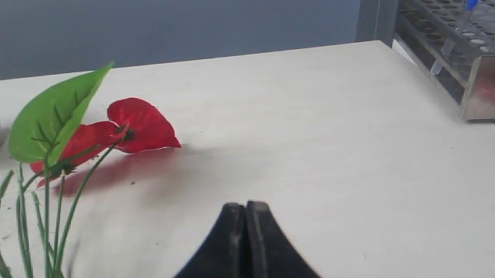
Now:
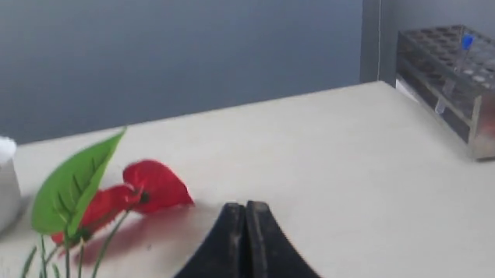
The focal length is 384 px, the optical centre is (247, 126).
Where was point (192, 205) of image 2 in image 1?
[178, 147]
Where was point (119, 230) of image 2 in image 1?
[102, 165]
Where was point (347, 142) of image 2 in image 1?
[339, 98]
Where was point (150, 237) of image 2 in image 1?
[134, 176]
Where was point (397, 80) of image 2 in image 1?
[395, 40]
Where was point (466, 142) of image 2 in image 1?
[459, 103]
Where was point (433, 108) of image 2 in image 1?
[428, 69]
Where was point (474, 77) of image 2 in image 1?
[473, 40]
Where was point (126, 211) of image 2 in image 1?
[110, 148]
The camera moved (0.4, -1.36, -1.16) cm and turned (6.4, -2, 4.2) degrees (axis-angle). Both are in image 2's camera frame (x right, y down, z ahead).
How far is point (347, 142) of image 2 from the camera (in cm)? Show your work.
Same point in image 1: (339, 98)
Lens distortion: small
With the camera's turn undone = (339, 98) rotated by (-6.4, 2, -4.2) degrees = (352, 134)
Shift in y = 134 - 142 = -8 px, too small to triangulate
Depth ≈ 55.2 cm
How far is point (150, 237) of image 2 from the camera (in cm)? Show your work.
Same point in image 1: (134, 176)
Lens distortion: small
With the camera's turn undone = (134, 176) rotated by (-6.4, 2, -4.2) degrees = (152, 228)
Shift in y = 228 - 237 = -9 px, too small to triangulate
Depth ≈ 41.8 cm
